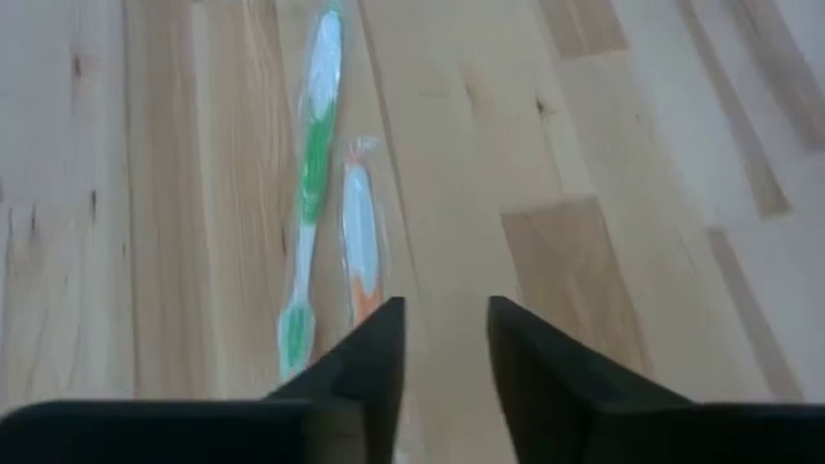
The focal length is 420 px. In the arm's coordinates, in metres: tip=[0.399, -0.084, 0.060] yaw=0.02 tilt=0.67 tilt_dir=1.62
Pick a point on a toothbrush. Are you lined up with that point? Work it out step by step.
Toothbrush: pixel (297, 321)
Going straight down, the gripper lands at: (444, 333)
Offset right in the picture ≈ -0.062 m
Offset up in the picture ≈ 0.005 m
Picture right, in the arm's axes = (cos(yaw), sin(yaw)) = (cos(0.02), sin(0.02)) = (1.000, 0.020)
Picture up, in the arm's axes = (-sin(yaw), cos(yaw)) = (-0.020, 1.000)
Move = offset right × picture right + offset up × picture up = -0.062 × (1.000, 0.020) + 0.005 × (-0.020, 1.000) = (-0.062, 0.004) m
Target = tip + move = (0.399, -0.084) + (-0.062, 0.004) = (0.337, -0.080) m
Distance to move = √((-0.062)² + 0.004²) = 0.062 m
Lined up (within 0.02 m)? 0.062 ≥ 0.02, so no
